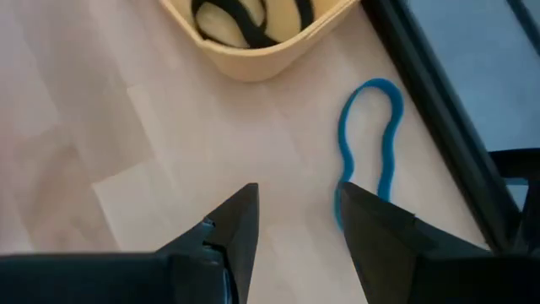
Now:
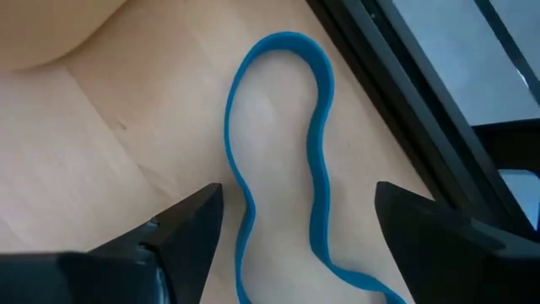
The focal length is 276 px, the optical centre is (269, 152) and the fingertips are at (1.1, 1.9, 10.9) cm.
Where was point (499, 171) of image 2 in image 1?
[506, 182]
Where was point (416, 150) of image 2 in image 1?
[452, 163]
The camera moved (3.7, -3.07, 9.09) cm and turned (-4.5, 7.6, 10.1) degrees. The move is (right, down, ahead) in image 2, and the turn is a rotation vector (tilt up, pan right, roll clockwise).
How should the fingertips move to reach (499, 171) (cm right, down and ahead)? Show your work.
Match in image 1: (506, 182)
Lens distortion: small
With the camera's turn undone = (506, 182) rotated by (4.5, -7.6, -10.1) degrees = (448, 124)
Shift in x = 448 − 499 = -51 px
Pixels from centre = 448 − 269 = 179 px
Depth = (focal length × move right − pixels from centre × move ahead) ÷ shift = (276 × 3.7 − 179 × 9.09) ÷ (-51) = (1021.2 − 1627.11) ÷ (-51) = -605.91 ÷ (-51) = 11.9 cm
Right of the camera ≈ 10.1 cm
Down from the camera ≈ 0.8 cm
Offset = (right, down, depth) − fingertips = (10.1, 0.8, 11.9) − (1.1, 1.9, 10.9) = (9.0, -1.1, 1.0) cm
Between the fingers? no
